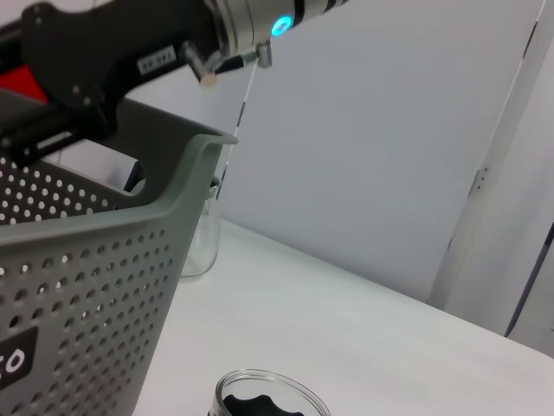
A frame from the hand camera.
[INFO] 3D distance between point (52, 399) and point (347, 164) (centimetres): 68.6
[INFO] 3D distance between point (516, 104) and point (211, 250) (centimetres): 50.8
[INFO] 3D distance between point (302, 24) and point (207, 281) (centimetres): 47.6
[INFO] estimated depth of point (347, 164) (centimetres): 85.8
